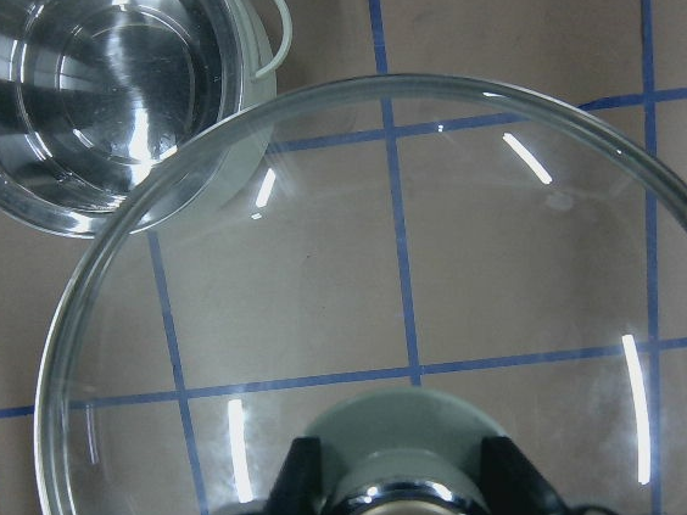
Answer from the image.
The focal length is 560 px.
Which is farther out, the surface at (575, 140) or the surface at (592, 210)?
Answer: the surface at (592, 210)
Depth to the surface at (643, 465), please. Don't use digits.
Answer: five hundred fifty-two millimetres
Determine the distance from the surface at (643, 465) to the lid at (453, 270). Don't use digits.
Answer: two hundred seventy-five millimetres
Determine whether the surface at (81, 513) or the lid at (453, 270) is closer to the camera.
Answer: the surface at (81, 513)
Give me the depth of the surface at (344, 382). Don't use digits.
Answer: five hundred sixty-eight millimetres
camera to the surface at (534, 228) distance pls
Don't use digits.
Answer: five hundred twenty-nine millimetres
what is distance of the surface at (394, 24) to the camera
Don't use digits.
Answer: five hundred four millimetres
